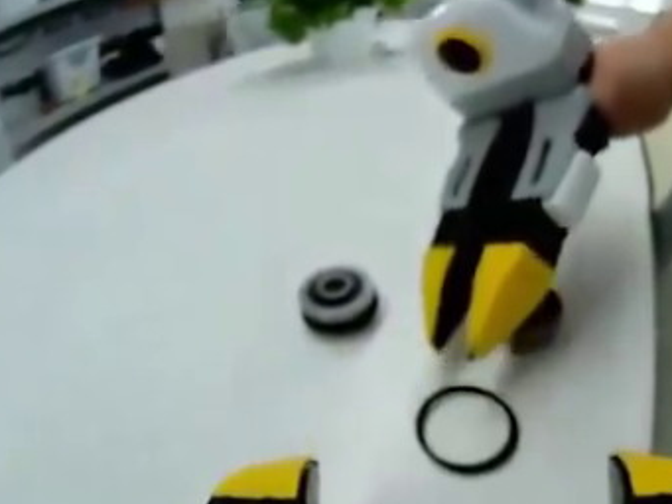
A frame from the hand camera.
Q: Estimate the distance that separates pixel (341,485) and pixel (223,306). I need it in centimeters.
A: around 14.0 cm
Q: Looking at this photo, what's the depth of pixel (259,414)? I need it in centimeters.
A: around 18.9 cm
Q: Tell me if pixel (527,40) is beyond 40 cm from the camera. (Y/N)
A: N
Q: How far away from the viewer does pixel (223,306) sit? I need it in centimeters.
A: around 25.9 cm
Q: depth of pixel (225,288) relative to pixel (442,211), how much more
I need it in centimeters.
A: around 6.0 cm
